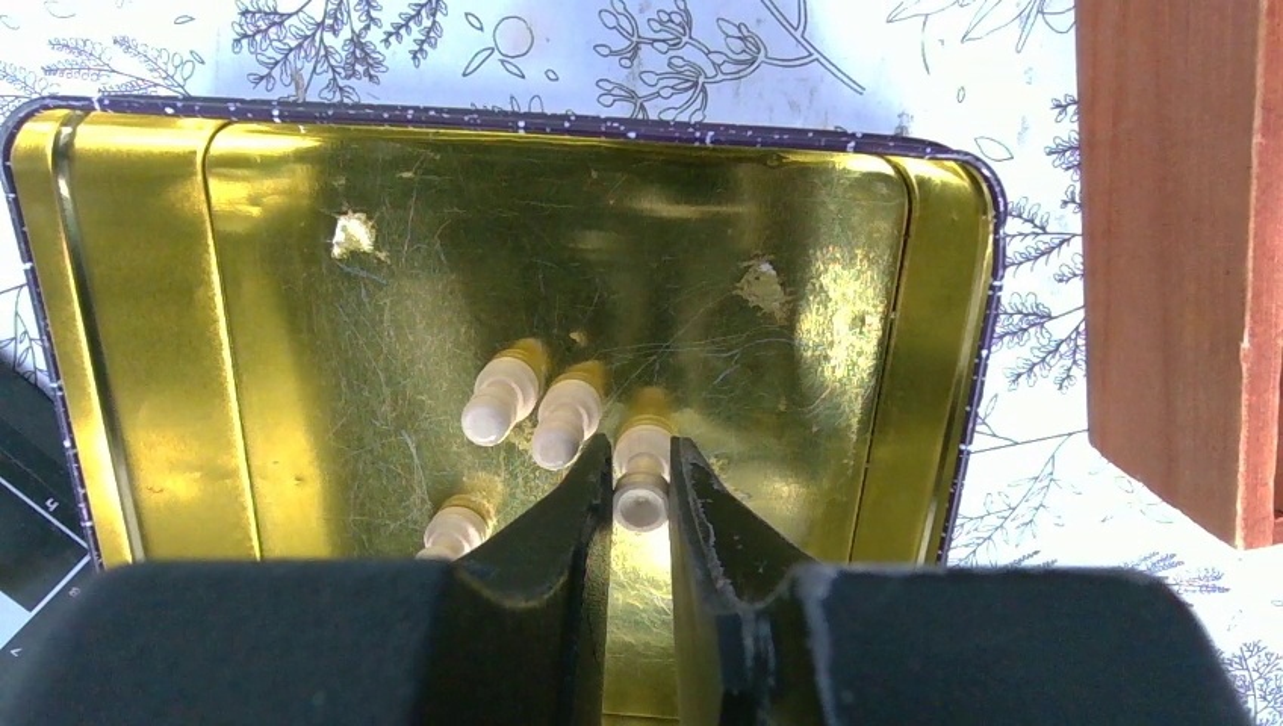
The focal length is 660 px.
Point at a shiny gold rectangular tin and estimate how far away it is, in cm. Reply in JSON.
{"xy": [755, 263], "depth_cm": 15.8}
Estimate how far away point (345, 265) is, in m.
0.163
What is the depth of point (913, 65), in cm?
14.7
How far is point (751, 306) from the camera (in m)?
0.161
